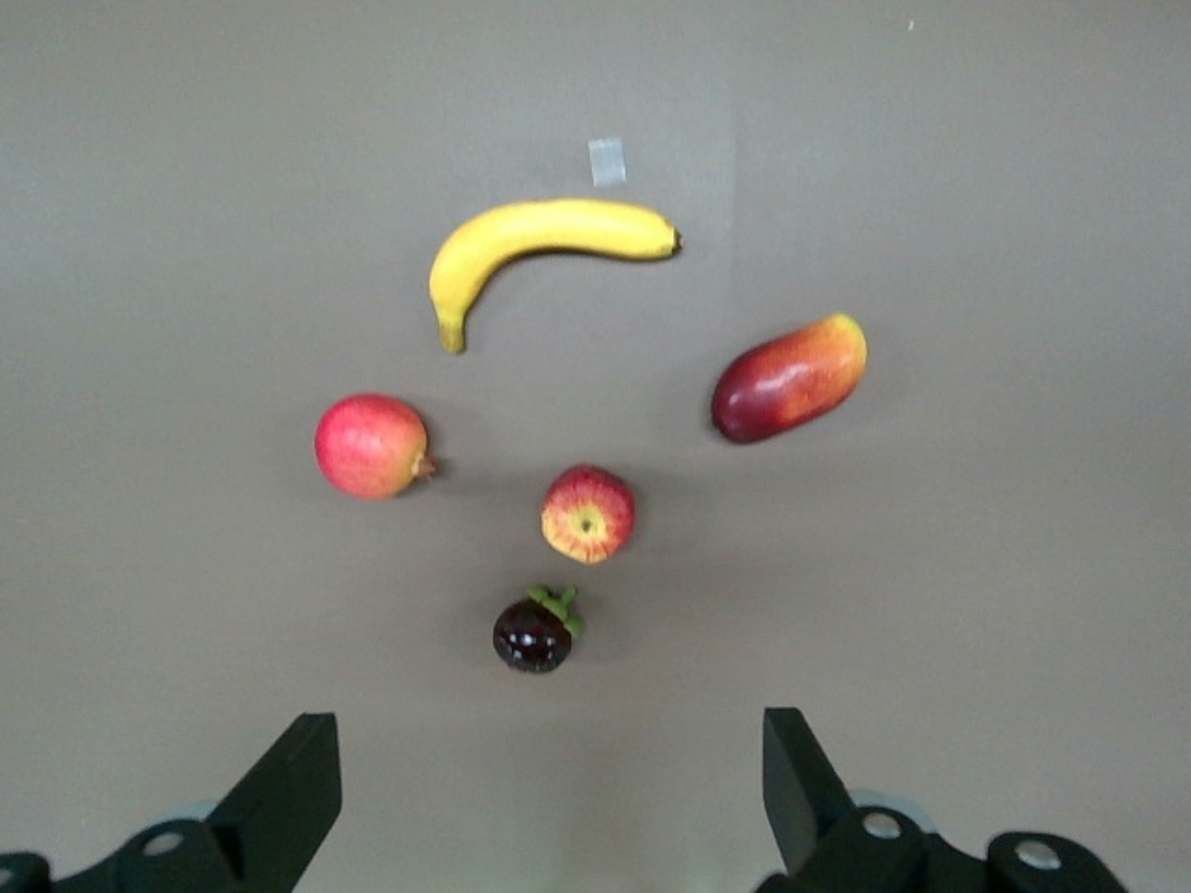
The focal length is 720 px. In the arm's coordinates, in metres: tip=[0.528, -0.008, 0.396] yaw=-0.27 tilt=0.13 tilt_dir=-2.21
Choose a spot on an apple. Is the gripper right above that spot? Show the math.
Apple: at (588, 510)
Spot straight below the gripper: (612, 425)
Offset right in the picture ≈ -0.016 m
Offset up in the picture ≈ -0.050 m
Picture right, in the arm's axes = (cos(yaw), sin(yaw)) = (cos(-0.27), sin(-0.27)) = (0.964, -0.267)
Picture up, in the arm's axes = (-sin(yaw), cos(yaw)) = (0.267, 0.964)
Move = offset right × picture right + offset up × picture up = -0.016 × (0.964, -0.267) + (-0.050) × (0.267, 0.964) = (-0.029, -0.044) m
New position = tip + move = (0.528, -0.008) + (-0.029, -0.044) = (0.499, -0.052) m
Distance to move = √((-0.029)² + (-0.044)²) = 0.053 m
Lined up (within 0.02 m)? 0.053 ≥ 0.02, so no
